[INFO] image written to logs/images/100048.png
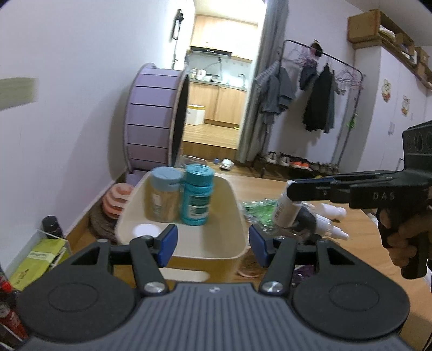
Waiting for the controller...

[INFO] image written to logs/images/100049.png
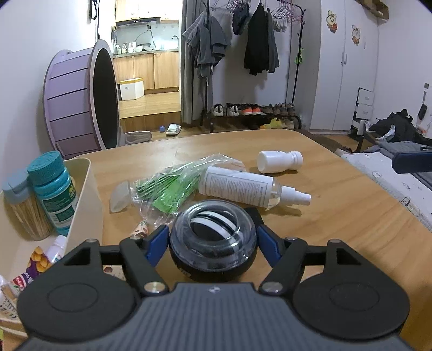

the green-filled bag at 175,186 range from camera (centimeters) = 23.9
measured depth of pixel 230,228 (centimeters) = 13.7
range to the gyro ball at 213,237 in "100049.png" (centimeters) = 13.1
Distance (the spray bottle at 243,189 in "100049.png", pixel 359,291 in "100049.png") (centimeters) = 18.6
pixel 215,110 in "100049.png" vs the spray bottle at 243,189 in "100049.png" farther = pixel 215,110 in "100049.png"
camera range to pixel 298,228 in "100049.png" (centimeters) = 21.3
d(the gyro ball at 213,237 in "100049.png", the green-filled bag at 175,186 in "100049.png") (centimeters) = 12.0
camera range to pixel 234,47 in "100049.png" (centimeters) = 171.1
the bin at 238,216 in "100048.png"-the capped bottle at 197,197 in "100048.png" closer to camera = bin
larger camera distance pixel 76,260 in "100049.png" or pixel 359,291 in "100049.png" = pixel 76,260 in "100049.png"
